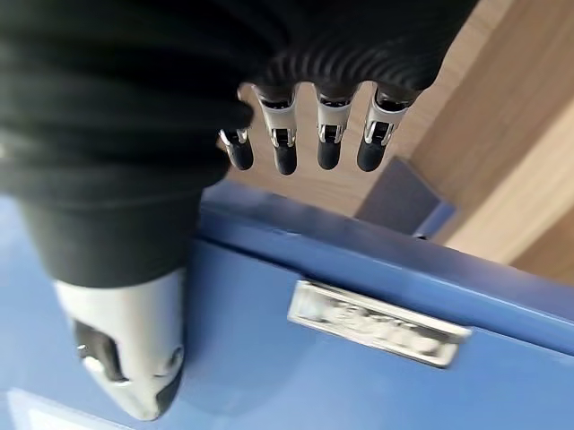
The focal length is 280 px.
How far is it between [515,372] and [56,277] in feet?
0.44

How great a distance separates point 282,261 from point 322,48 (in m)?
0.06

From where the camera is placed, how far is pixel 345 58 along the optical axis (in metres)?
0.07

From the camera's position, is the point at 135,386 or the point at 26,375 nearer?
the point at 135,386

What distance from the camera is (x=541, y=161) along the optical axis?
1.219ft

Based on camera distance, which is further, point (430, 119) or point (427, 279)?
point (430, 119)

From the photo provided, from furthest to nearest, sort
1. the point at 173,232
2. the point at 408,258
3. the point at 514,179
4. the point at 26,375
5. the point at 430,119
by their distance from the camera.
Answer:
the point at 430,119
the point at 514,179
the point at 26,375
the point at 408,258
the point at 173,232

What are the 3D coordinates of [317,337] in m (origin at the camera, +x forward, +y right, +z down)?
(0.093, 0.015, 0.036)

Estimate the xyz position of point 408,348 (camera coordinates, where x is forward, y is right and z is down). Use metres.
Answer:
(0.091, 0.043, 0.039)

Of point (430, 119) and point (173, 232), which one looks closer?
point (173, 232)

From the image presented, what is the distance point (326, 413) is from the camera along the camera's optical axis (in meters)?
0.10

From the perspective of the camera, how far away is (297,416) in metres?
0.10

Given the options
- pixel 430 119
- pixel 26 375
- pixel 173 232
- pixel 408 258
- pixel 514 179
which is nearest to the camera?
pixel 173 232

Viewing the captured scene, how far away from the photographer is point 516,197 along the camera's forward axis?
389 mm

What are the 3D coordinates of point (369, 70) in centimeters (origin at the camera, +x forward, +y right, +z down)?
(7.5, 2.5, -4.1)

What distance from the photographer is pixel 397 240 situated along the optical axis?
0.10 meters

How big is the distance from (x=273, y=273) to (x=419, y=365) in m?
0.06

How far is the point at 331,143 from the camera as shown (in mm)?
165

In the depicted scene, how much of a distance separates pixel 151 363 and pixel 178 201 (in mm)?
54

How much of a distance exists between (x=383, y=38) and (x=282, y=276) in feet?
0.21

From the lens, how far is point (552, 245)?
335 millimetres

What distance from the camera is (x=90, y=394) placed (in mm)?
115

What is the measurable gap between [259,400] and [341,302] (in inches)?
2.02
